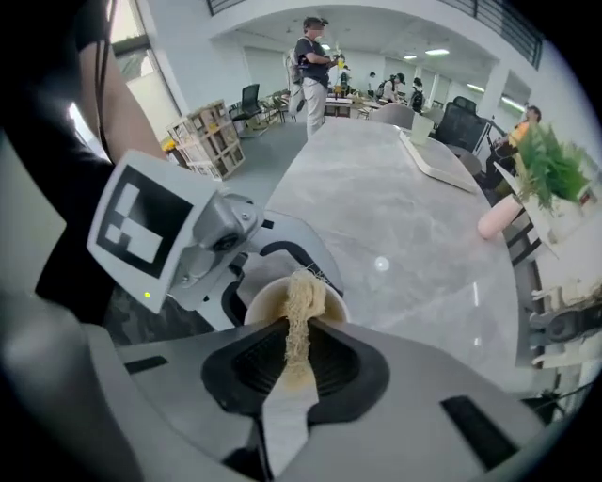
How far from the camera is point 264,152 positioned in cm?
180.9

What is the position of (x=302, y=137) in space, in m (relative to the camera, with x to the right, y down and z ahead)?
(0.029, -1.750, 1.983)

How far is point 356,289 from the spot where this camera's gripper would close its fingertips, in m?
0.125

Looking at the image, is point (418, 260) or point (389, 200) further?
point (389, 200)

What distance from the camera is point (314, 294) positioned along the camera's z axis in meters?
0.110

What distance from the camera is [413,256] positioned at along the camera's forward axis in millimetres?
206

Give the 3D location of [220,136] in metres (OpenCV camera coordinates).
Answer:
(-0.915, -1.256, 1.259)

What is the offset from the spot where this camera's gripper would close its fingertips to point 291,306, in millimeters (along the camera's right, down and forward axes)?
(-1, -5, 1)

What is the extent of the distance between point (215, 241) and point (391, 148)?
0.569m

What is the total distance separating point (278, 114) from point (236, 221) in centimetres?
415.1

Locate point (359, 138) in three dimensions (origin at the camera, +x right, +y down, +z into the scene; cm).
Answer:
(21.0, -38.1, 41.5)

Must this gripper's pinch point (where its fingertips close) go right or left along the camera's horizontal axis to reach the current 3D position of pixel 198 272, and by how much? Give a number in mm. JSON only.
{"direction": "left", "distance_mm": 64}

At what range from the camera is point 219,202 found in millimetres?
76

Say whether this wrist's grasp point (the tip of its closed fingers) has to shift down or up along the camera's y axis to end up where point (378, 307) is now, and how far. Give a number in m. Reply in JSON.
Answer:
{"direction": "down", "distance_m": 0.035}

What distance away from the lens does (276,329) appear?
8.8 cm

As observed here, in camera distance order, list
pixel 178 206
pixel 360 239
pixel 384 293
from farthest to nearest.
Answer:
pixel 360 239 > pixel 384 293 > pixel 178 206

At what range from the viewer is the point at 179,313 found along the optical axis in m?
0.222

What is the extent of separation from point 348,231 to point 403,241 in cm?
10.2

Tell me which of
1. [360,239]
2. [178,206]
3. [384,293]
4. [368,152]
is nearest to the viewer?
[178,206]

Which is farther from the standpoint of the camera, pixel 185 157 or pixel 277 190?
pixel 185 157

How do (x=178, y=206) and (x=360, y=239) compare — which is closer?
(x=178, y=206)

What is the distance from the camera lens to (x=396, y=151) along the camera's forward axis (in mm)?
367

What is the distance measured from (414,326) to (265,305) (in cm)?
21.0

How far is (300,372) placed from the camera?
0.311 feet

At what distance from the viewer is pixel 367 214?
0.833ft

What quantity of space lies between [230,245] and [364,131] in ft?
2.163

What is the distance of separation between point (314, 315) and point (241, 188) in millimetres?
1633
